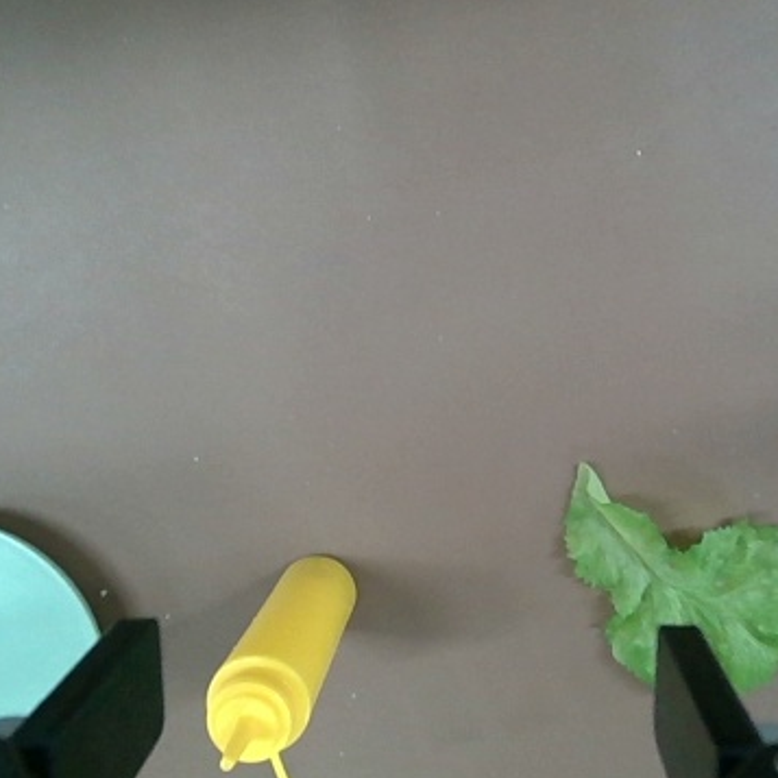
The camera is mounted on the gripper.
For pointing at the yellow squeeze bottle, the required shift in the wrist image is down.
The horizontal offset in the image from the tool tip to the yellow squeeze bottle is 8.0cm to the left.
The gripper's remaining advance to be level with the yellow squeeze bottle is 19.9cm.
